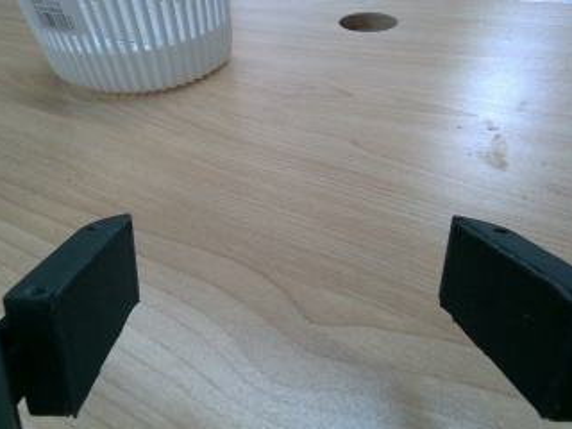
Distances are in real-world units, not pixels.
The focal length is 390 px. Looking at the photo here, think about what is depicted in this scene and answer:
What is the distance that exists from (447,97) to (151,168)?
184 mm

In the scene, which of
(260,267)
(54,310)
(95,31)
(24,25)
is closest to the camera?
(54,310)

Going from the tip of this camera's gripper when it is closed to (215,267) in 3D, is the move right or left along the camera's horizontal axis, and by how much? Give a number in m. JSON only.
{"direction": "left", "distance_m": 0.028}

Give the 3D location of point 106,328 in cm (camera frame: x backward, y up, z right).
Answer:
(-7.9, -2.4, -3.8)

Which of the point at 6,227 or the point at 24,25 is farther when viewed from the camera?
the point at 24,25

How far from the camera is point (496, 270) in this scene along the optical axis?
8.4cm

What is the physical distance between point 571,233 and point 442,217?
4.9 cm

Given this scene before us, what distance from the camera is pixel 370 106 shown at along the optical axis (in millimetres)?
243

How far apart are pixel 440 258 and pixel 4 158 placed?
24.0 cm

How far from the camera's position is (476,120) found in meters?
0.23

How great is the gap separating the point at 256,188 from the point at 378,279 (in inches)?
2.88

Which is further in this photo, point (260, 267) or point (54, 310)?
point (260, 267)

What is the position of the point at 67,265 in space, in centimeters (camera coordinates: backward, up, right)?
(-7.0, -1.0, -4.1)

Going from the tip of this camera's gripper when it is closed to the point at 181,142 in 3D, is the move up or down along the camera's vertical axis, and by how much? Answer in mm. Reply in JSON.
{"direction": "up", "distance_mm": 48}

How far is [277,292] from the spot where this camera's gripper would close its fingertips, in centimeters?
4.2

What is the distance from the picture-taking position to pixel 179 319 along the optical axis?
0.14m

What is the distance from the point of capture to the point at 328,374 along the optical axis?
12.5cm

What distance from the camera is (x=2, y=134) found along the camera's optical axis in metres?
0.23

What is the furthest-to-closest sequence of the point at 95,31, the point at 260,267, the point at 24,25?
the point at 24,25
the point at 95,31
the point at 260,267

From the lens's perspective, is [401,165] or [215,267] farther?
[401,165]

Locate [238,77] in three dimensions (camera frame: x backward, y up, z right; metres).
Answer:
(-0.277, 0.098, -0.034)

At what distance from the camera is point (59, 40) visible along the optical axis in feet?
0.79

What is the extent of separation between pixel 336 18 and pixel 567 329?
1.143 feet

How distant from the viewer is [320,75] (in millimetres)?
274

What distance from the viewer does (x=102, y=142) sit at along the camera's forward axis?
0.733 feet

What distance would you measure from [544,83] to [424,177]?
0.433ft

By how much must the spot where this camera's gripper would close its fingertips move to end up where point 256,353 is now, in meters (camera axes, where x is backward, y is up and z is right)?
(-0.017, -0.040, -0.010)
